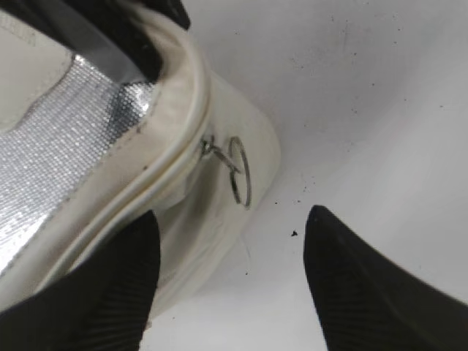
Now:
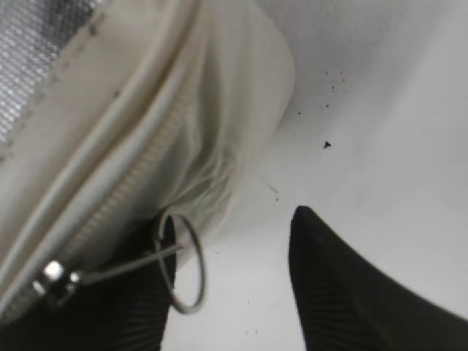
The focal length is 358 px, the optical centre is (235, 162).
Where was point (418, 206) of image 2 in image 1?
hidden
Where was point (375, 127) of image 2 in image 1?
hidden
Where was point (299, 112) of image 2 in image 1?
[276, 202]
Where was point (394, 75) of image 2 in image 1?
[353, 186]
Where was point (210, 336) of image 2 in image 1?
out of view
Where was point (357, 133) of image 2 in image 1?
hidden
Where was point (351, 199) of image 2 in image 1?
hidden
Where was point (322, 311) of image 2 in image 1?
on the gripper
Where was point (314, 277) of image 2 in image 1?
on the gripper
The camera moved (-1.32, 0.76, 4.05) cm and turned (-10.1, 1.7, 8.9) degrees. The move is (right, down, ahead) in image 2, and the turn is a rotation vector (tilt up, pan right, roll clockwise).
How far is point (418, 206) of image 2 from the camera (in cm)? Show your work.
Match in image 1: hidden, so can't triangulate
Estimated depth ≈ 16.9 cm
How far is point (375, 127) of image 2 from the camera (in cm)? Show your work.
Match in image 1: hidden, so can't triangulate
Estimated depth ≈ 17.3 cm
